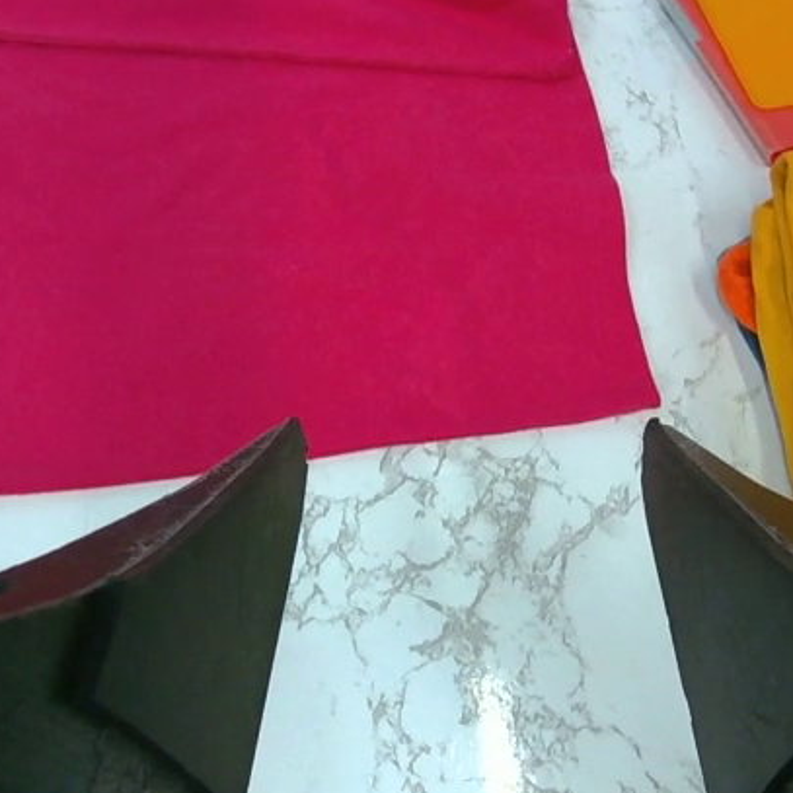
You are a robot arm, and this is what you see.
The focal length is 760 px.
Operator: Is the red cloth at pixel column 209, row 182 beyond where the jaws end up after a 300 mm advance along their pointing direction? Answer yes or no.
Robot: No
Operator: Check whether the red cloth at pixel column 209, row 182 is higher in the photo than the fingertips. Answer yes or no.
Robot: Yes
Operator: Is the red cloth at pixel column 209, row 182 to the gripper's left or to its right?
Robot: Left
